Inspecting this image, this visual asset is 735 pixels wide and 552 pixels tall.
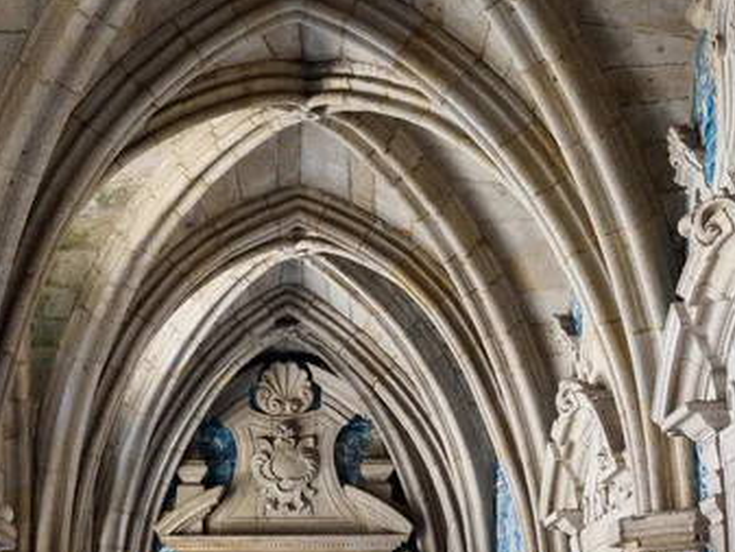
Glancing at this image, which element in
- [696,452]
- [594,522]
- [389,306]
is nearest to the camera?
[696,452]

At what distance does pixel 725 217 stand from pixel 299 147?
572 centimetres

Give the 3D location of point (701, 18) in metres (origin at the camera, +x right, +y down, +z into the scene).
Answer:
(1.36, -1.05, 7.75)

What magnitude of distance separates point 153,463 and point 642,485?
7.63m

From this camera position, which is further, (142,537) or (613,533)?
(142,537)

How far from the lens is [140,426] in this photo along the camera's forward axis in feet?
47.3

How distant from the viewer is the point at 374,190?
12.3 metres

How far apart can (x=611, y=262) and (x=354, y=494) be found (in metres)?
8.22

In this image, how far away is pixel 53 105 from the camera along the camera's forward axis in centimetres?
851

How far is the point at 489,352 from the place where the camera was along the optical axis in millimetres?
11394

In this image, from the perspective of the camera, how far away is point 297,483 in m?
16.6

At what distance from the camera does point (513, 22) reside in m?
8.44

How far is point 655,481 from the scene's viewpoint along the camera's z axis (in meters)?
8.41

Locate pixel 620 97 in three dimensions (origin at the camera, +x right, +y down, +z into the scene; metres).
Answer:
(1.14, -0.80, 8.54)

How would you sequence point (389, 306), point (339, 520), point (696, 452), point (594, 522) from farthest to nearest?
point (339, 520), point (389, 306), point (594, 522), point (696, 452)

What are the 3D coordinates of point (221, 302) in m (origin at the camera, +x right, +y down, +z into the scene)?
(-1.09, 0.20, 14.15)

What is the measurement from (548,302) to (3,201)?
12.4 ft

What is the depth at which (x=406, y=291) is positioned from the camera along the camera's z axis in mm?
12815

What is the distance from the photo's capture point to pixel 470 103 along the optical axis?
9465 millimetres

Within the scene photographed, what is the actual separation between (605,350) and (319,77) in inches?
104

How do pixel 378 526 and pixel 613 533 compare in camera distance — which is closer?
pixel 613 533

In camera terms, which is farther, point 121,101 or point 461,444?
point 461,444

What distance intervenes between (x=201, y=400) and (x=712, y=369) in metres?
8.73
